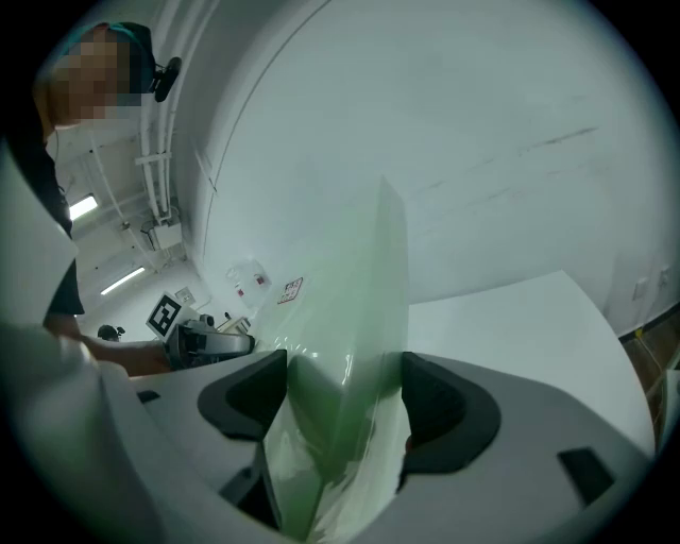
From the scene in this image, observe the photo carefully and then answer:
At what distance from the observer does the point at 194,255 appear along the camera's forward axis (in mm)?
3093

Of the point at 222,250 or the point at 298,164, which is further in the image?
the point at 222,250

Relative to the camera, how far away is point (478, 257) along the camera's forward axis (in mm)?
499

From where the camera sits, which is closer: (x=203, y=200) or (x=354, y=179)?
(x=354, y=179)

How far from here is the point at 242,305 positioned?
234.9cm

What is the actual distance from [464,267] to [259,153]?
4.078 feet

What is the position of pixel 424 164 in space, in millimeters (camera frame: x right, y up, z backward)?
(292, 374, -463)

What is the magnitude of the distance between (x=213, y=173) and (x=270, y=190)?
3.162 feet

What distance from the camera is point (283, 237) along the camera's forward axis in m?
1.030

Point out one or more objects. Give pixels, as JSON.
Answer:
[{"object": "sheet", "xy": [350, 361]}]

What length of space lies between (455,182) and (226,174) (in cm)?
156.5

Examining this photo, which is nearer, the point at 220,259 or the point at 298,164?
the point at 298,164

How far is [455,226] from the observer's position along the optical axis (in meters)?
0.504

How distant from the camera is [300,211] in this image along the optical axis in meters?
0.855

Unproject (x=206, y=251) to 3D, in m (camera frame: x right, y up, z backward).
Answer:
(-2.296, 0.343, -2.281)

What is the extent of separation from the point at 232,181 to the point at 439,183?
1.428 m

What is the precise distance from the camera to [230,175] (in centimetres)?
104.6

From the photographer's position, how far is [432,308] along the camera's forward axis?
0.442m
